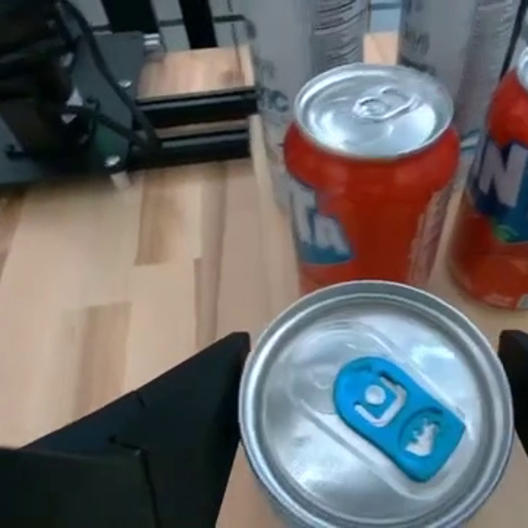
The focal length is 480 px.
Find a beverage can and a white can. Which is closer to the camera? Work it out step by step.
Beverage can: at (376, 396), depth ≈ 9.2 cm
White can: at (445, 44), depth ≈ 22.6 cm
Compare the depths: 9.2 < 22.6
Answer: beverage can
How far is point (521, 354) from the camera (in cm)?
9.5
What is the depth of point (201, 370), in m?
0.083
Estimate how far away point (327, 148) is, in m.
0.152
